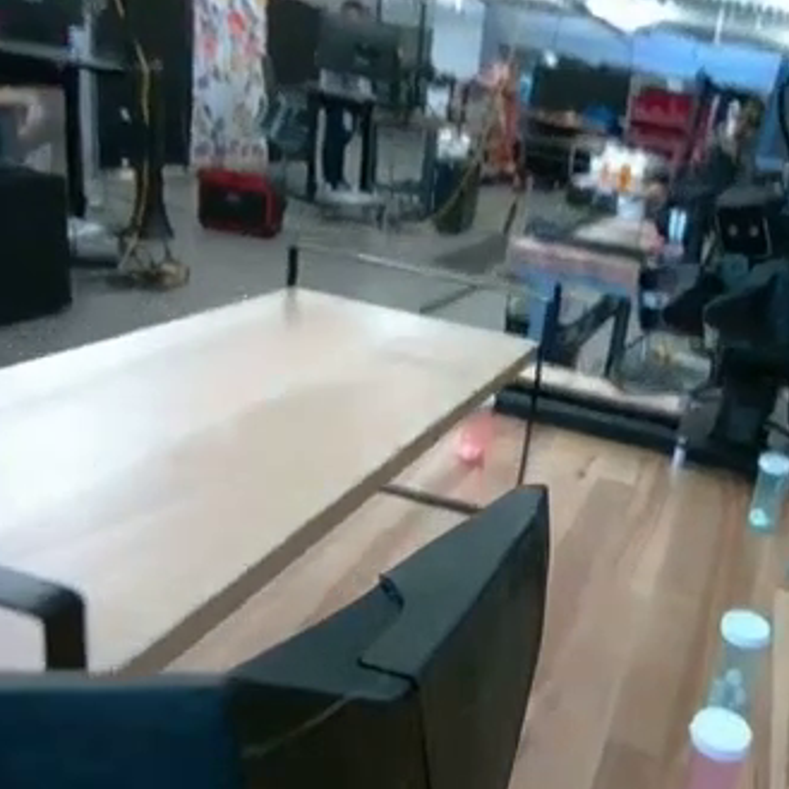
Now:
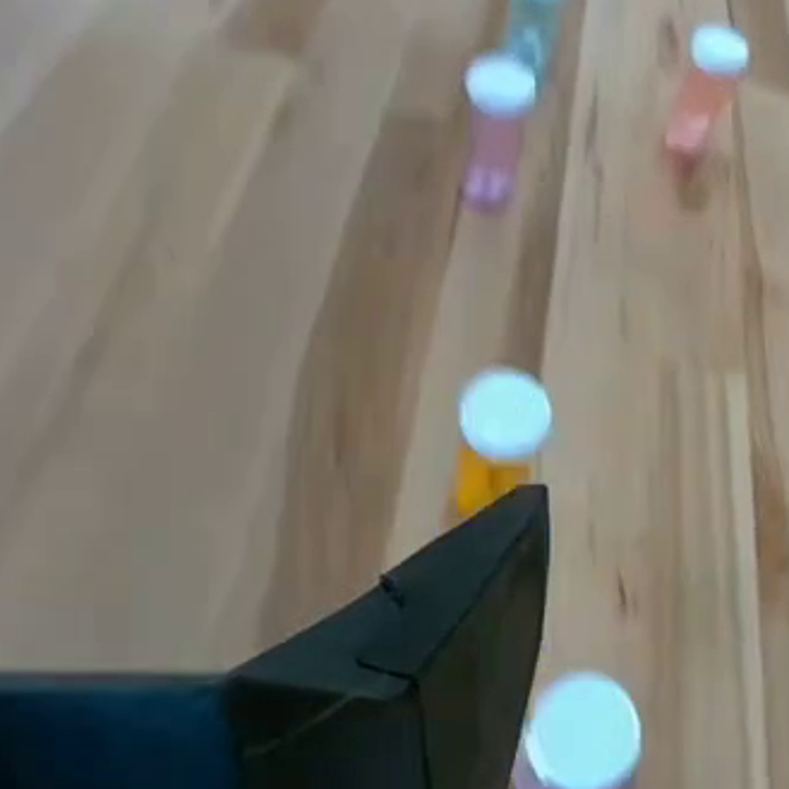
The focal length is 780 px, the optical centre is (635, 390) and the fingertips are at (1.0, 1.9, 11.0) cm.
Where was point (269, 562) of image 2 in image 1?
out of view
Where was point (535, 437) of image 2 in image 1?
out of view
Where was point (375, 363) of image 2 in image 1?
out of view
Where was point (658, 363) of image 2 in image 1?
out of view
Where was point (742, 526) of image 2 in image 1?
out of view
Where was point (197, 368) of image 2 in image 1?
out of view
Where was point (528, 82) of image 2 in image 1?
[744, 730]
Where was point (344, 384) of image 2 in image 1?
out of view
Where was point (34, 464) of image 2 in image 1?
out of view
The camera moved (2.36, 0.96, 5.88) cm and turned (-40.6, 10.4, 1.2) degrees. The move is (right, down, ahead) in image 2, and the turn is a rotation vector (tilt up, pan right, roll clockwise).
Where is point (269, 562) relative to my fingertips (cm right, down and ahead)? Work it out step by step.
Same point in image 1: out of view, so can't triangulate
Depth ≈ 24.8 cm
Right of the camera = (x − centre x) × depth ÷ focal length = (269 − 635) × 24.8 ÷ 780 = -11.6 cm
Down from the camera = (y − centre y) × depth ÷ focal length = (562 − 390) × 24.8 ÷ 780 = 5.5 cm
From the fingertips = (right, down, depth) − fingertips = (-11.6, 5.5, 24.8) − (1.0, 1.9, 11.0) = (-12.6, 3.6, 13.8) cm
Is that point where the fingertips would close? no
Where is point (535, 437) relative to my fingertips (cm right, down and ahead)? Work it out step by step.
Same point in image 1: out of view, so can't triangulate
Depth ≈ 22.8 cm
Right of the camera = (x − centre x) × depth ÷ focal length = (535 − 635) × 22.8 ÷ 780 = -2.9 cm
Down from the camera = (y − centre y) × depth ÷ focal length = (437 − 390) × 22.8 ÷ 780 = 1.4 cm
From the fingertips = (right, down, depth) − fingertips = (-2.9, 1.4, 22.8) − (1.0, 1.9, 11.0) = (-3.9, -0.5, 11.8) cm
Is that point where the fingertips would close? no
